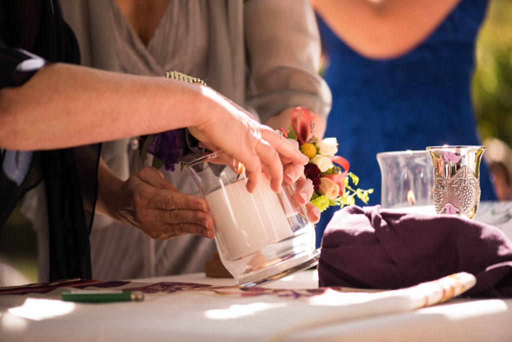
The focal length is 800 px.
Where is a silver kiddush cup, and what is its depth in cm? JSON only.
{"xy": [456, 179], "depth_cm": 117.6}
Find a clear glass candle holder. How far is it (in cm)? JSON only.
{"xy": [254, 223], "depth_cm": 109.3}
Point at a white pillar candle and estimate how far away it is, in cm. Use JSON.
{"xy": [247, 218], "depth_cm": 109.9}
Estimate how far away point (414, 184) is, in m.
1.29
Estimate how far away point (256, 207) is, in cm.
110.1
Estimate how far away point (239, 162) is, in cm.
111.7
